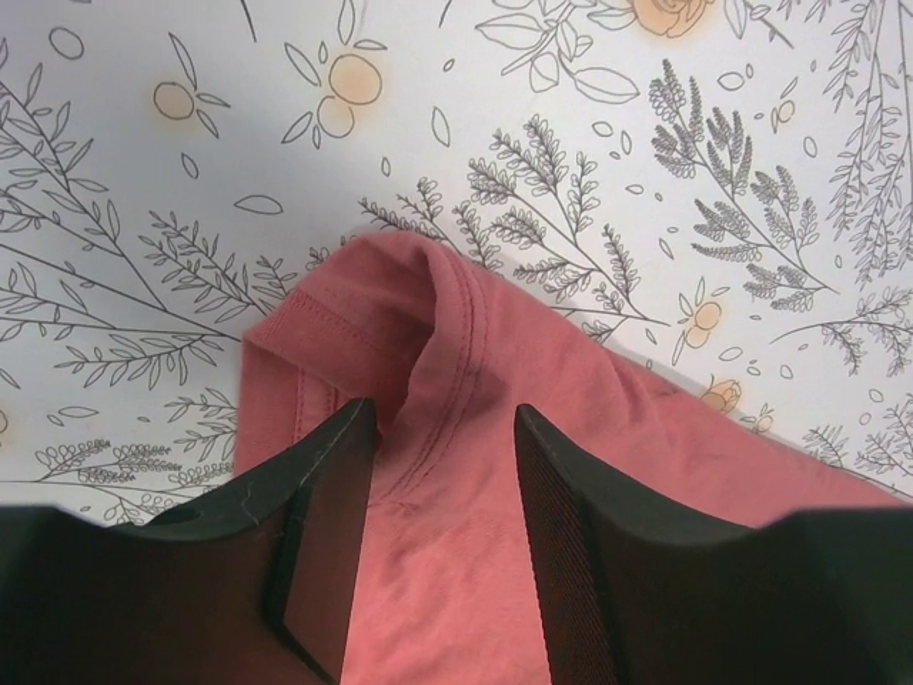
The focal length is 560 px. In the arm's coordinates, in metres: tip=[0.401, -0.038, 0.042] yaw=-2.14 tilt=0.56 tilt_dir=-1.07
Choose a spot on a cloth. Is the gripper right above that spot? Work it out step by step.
Cloth: at (401, 324)
Spot straight below the gripper: (438, 413)
Error right in the image ≈ -0.008 m
Error up in the image ≈ 0.023 m
Image right, in the arm's axes = (cos(yaw), sin(yaw)) = (cos(-2.14), sin(-2.14)) = (-0.539, -0.842)
Image up, in the arm's axes = (-sin(yaw), cos(yaw)) = (0.842, -0.539)
Move = error right × image right + error up × image up = -0.008 × (-0.539, -0.842) + 0.023 × (0.842, -0.539) = (0.024, -0.006) m
New position = tip + move = (0.401, -0.038) + (0.024, -0.006) = (0.425, -0.044) m
Distance to move = √(0.024² + (-0.006)²) = 0.025 m
Lined up (within 0.02 m)? 0.025 ≥ 0.02, so no
